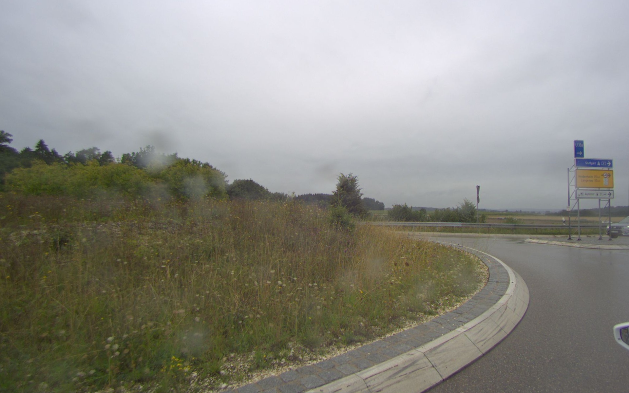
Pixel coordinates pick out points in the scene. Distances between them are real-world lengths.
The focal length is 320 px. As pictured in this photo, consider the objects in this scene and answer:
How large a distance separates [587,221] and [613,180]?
431 inches

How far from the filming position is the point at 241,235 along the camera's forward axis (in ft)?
22.2

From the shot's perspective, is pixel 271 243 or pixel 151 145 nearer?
pixel 271 243

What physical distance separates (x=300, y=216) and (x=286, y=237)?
2.32 meters

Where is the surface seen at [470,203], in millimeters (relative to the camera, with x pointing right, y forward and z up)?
(14555, 30556, -407)

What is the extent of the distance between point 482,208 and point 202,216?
29.1 m

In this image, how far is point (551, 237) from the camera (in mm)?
17278

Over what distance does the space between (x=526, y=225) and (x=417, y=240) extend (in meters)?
25.0

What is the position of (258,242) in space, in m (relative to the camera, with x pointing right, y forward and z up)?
(-1.20, 6.63, -0.86)

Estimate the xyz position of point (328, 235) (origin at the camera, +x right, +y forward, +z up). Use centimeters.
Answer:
(30, 810, -89)

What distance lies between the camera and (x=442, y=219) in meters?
26.6

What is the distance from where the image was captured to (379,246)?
28.6 ft

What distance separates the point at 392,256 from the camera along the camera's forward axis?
26.5 feet

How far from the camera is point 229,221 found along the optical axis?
7.71m

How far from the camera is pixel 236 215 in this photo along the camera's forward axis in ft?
25.4

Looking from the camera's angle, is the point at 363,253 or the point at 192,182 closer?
the point at 363,253

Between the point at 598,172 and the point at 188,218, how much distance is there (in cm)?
2127

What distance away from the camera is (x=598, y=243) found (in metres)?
15.2

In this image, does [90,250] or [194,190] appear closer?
[90,250]

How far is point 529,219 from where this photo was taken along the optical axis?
32053 millimetres

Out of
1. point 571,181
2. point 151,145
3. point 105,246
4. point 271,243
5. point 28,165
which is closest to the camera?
point 105,246

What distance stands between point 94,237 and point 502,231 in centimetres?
2683

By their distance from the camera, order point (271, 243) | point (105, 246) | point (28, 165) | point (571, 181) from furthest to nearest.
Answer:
point (571, 181) → point (28, 165) → point (271, 243) → point (105, 246)
